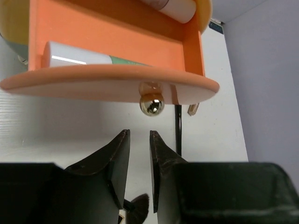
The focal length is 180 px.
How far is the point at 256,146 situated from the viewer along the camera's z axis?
0.722 m

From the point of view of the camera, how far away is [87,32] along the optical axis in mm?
167

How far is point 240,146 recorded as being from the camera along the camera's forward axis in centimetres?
67.6

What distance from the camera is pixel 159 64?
0.221 meters

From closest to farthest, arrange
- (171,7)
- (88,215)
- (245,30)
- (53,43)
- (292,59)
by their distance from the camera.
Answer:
(88,215), (53,43), (171,7), (292,59), (245,30)

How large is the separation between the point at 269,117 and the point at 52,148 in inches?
28.70

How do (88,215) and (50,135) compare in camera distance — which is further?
(50,135)

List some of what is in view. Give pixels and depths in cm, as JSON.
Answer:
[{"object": "little gold knob", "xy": [152, 105], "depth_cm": 15.6}, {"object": "orange drawer", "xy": [108, 84], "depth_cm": 12.2}, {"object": "mint-green tube", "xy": [89, 58], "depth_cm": 13.4}]

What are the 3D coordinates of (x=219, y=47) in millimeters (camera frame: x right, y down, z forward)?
(285, -258, 707)

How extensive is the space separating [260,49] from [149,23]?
2.184 ft

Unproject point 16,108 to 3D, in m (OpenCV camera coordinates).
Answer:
(-0.194, -0.007, 0.271)

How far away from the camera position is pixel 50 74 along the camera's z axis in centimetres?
10.9

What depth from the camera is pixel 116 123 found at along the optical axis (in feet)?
1.219

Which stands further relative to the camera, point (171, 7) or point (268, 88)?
point (268, 88)

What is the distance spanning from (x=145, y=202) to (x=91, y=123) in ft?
0.649

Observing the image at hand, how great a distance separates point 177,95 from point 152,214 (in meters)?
0.316

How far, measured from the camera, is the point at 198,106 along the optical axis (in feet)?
1.715

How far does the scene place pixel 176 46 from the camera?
244 millimetres
